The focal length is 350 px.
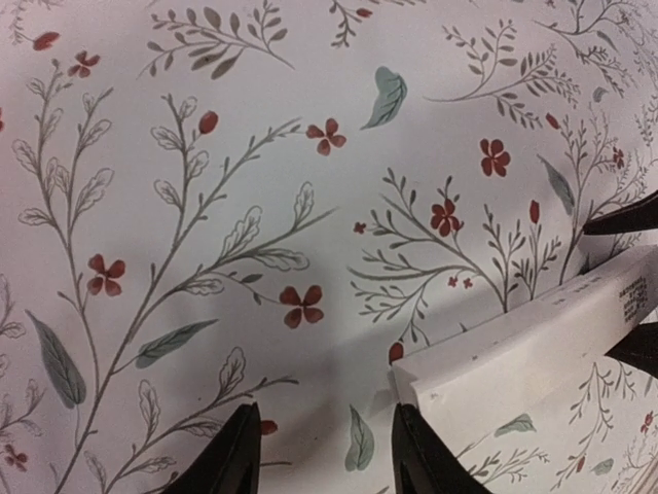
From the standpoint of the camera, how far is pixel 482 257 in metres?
0.12

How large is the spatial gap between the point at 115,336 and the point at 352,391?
78 millimetres

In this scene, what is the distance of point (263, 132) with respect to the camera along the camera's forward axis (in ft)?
0.35

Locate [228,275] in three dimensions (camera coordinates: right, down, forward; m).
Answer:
(-0.029, 0.010, 0.102)

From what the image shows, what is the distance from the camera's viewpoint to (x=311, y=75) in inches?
4.38

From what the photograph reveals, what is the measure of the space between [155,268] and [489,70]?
0.15 m

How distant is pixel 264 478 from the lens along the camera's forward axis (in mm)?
99

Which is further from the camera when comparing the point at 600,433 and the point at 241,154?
the point at 600,433

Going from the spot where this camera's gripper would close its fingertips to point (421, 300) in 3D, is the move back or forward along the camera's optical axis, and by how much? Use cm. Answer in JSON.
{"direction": "forward", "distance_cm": 2.2}

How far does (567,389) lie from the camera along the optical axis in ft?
0.43

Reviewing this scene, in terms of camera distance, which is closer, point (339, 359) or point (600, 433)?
point (339, 359)

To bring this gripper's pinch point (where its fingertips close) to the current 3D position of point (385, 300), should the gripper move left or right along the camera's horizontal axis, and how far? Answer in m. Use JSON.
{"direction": "right", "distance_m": 0.019}

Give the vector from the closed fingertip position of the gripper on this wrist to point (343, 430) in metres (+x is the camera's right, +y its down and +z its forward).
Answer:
(0.006, 0.011, 0.013)

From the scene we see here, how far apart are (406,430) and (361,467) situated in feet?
0.14

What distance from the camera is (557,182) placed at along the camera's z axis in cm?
13.4

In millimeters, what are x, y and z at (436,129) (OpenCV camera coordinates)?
(41, -41, 120)

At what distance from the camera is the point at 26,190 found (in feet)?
0.29

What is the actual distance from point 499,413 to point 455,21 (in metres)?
0.15

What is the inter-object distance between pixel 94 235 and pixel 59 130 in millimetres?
40

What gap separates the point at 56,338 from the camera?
87mm

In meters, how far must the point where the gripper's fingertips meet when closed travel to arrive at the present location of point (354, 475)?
0.04

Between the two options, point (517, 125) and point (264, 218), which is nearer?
point (264, 218)

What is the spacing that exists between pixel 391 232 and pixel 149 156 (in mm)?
81

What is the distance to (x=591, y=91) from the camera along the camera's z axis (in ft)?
0.48

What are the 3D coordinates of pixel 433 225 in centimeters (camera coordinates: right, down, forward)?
(3.7, -0.5, 11.7)
